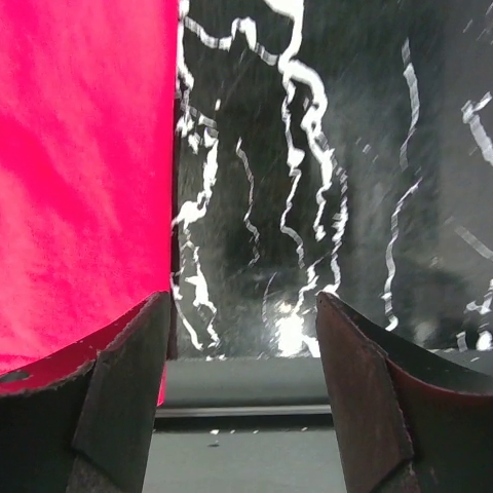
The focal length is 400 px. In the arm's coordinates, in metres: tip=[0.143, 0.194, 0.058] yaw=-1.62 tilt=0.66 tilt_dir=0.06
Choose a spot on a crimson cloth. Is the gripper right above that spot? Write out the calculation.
Crimson cloth: pixel (43, 97)
Going straight down, the gripper lands at: (251, 267)
Gap right in the picture: about -0.092 m
Gap up in the picture: about 0.082 m
Picture right, in the arm's axes = (cos(yaw), sin(yaw)) = (cos(-1.62), sin(-1.62)) = (-0.049, -0.999)
Picture up, in the arm's axes = (-sin(yaw), cos(yaw)) = (0.999, -0.049)
Move = gap right * picture right + gap up * picture up = -0.092 * (-0.049, -0.999) + 0.082 * (0.999, -0.049) = (0.086, 0.088) m
Goal = tip + move = (0.143, 0.194) + (0.086, 0.088) = (0.229, 0.282) m
Distance to move = sqrt(0.086^2 + 0.088^2) = 0.123 m
Lined up (within 0.02 m)? 0.123 >= 0.02, so no
